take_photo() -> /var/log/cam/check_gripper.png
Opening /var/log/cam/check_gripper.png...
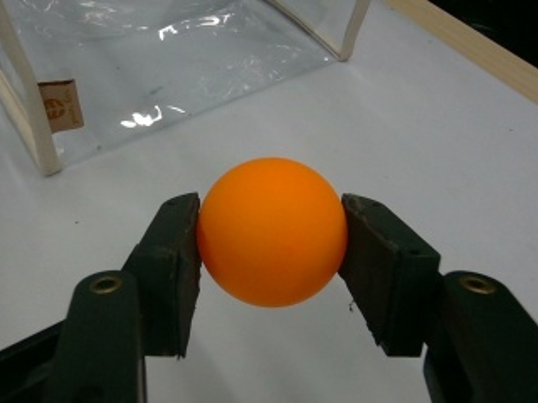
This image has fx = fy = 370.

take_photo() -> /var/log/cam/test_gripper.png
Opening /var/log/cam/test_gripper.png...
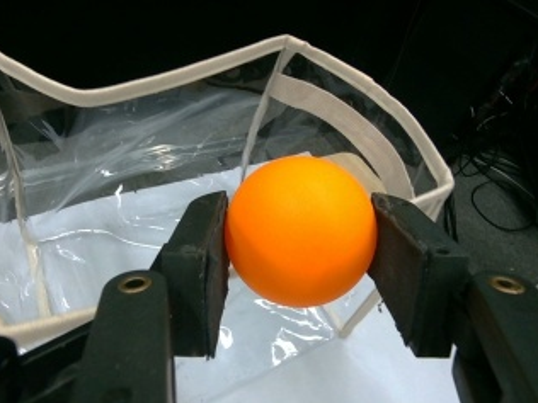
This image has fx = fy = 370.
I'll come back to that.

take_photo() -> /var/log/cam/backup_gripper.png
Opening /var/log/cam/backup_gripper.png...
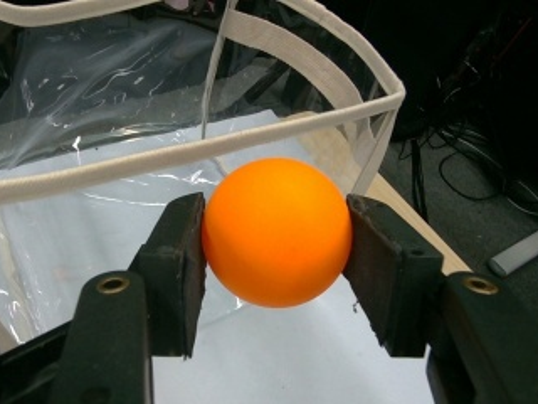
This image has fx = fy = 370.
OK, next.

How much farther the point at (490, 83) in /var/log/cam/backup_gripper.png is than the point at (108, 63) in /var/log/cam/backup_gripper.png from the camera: 138.3 centimeters.
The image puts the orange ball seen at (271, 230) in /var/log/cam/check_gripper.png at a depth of 7.0 centimeters.
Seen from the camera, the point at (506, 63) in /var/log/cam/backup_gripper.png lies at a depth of 158.2 centimeters.
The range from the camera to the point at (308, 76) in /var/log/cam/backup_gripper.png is 31.5 centimeters.
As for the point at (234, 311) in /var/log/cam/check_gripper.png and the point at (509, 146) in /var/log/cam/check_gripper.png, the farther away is the point at (509, 146) in /var/log/cam/check_gripper.png.
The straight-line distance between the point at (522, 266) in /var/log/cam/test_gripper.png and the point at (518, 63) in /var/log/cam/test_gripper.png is 80.5 centimeters.
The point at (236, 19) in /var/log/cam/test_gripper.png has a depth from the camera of 79.9 centimeters.
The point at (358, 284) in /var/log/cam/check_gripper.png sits 8.5 centimeters from the camera.
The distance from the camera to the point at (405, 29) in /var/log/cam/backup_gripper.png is 131.6 centimeters.
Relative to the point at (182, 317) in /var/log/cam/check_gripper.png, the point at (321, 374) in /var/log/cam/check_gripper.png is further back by 10.0 centimeters.
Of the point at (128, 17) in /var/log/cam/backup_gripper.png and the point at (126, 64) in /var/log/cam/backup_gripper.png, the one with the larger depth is the point at (126, 64) in /var/log/cam/backup_gripper.png.
